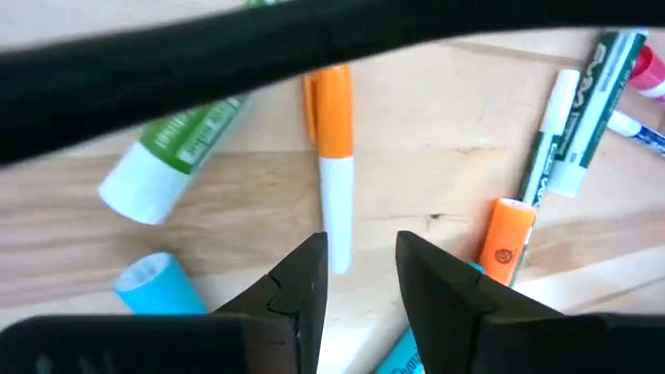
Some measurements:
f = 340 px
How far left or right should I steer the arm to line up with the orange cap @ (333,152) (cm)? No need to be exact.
1 cm left or so.
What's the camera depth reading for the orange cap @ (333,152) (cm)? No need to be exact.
Close to 12 cm.
